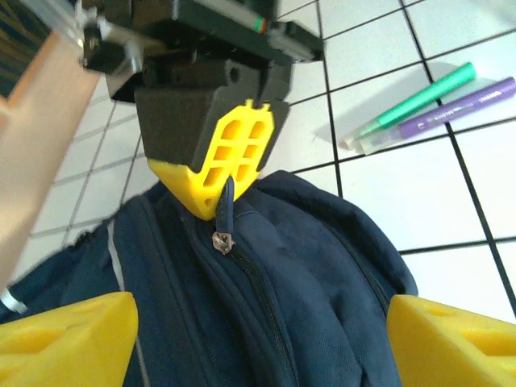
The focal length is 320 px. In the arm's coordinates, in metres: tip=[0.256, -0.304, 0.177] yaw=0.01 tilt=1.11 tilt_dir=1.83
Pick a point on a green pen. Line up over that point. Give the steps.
Green pen: pixel (419, 95)
Where the gripper would land: (369, 367)
Gap right in the image: about 0.090 m
Gap up in the image: about 0.219 m
Image right, in the arm's axes = (cos(yaw), sin(yaw)) = (cos(0.01), sin(0.01)) = (1.000, 0.010)
Image up, in the arm's axes = (-sin(yaw), cos(yaw)) = (-0.010, 1.000)
Move = gap right * image right + gap up * image up = 0.090 * (1.000, 0.010) + 0.219 * (-0.010, 1.000) = (0.088, 0.220) m
New position = tip + move = (0.256, -0.304) + (0.088, 0.220) = (0.344, -0.084) m
Length of the move = sqrt(0.088^2 + 0.220^2) = 0.237 m
Lined up before the move (within 0.02 m)? 0.237 >= 0.02, so no
